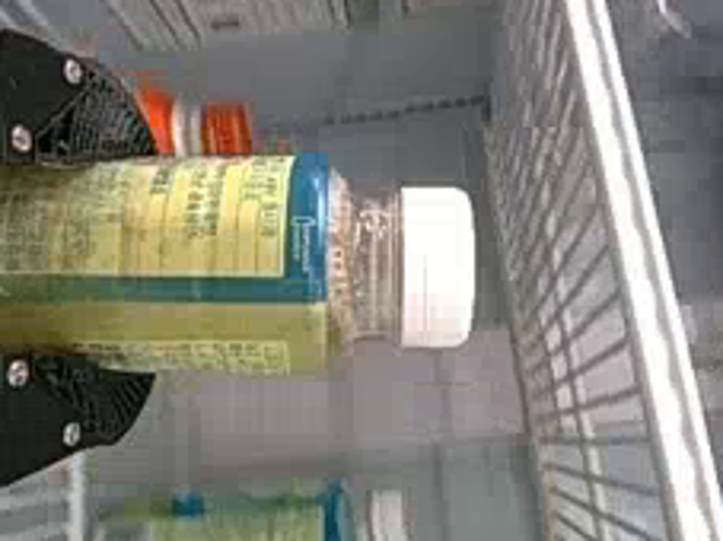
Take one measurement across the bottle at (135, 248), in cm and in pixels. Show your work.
Actual size ~ 5.0 cm
Opposite edges: (135, 163), (135, 370)
Size in pixels = 370 - 163 = 207 px
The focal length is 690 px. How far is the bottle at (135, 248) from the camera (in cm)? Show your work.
Depth = focal length * actual size / size in pixels = 690 * 5.0 / 207 = 16.7 cm
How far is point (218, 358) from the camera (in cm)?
16.4
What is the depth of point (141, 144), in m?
0.179
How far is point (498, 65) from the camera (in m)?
0.499
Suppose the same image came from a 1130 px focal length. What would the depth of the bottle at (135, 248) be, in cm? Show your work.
Depth = focal length * actual size / size in pixels = 1130 * 5.0 / 207 = 27.3 cm
